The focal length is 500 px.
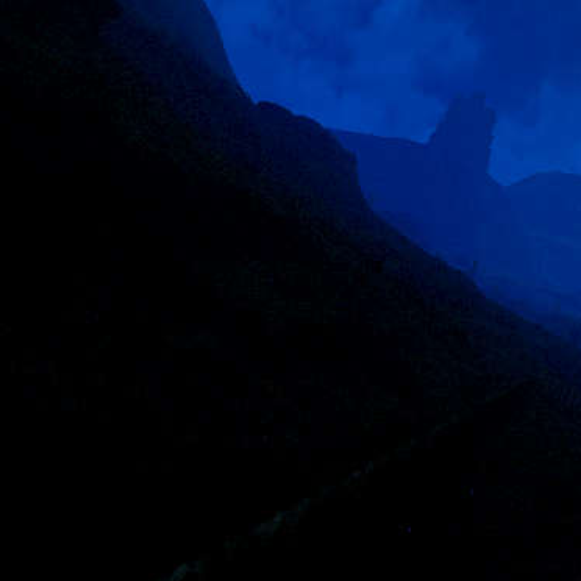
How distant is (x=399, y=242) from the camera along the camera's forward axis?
40218 millimetres

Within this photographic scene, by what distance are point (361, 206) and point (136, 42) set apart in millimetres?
21924

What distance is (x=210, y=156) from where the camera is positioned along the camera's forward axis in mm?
14126

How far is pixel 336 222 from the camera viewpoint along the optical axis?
1148 inches

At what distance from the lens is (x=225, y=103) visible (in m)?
33.0

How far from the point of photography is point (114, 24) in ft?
85.2

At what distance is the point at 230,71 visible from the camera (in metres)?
61.2

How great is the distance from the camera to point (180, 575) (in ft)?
6.58

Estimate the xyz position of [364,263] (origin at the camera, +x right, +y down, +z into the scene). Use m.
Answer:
(2.86, -1.18, 19.30)

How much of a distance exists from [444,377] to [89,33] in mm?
14890

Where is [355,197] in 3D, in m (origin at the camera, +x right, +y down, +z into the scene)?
(5.43, -8.00, 41.15)

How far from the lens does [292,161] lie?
38.0 metres

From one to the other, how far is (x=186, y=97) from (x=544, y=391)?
23.2 m

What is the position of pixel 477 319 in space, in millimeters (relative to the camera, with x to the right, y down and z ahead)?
(9878, 1317, 26997)

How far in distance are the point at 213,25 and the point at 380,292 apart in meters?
61.2

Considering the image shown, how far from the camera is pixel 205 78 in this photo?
1309 inches
